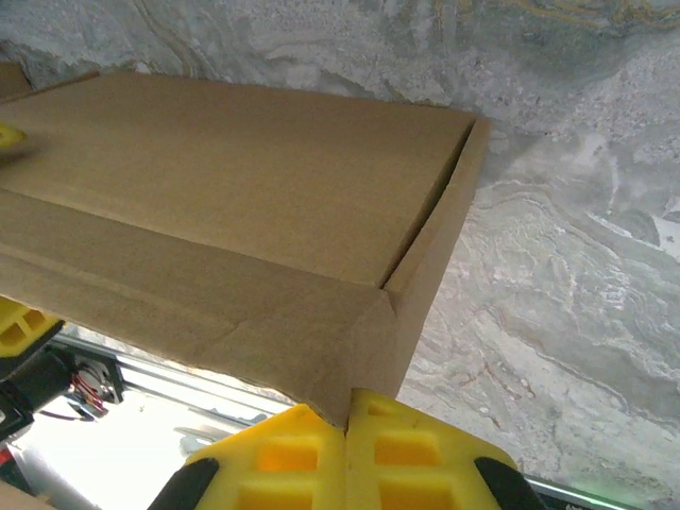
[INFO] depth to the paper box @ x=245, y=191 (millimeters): 155
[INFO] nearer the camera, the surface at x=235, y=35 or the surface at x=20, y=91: surface at x=235, y=35
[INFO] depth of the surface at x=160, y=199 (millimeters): 151
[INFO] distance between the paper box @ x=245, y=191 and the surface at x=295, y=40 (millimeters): 146
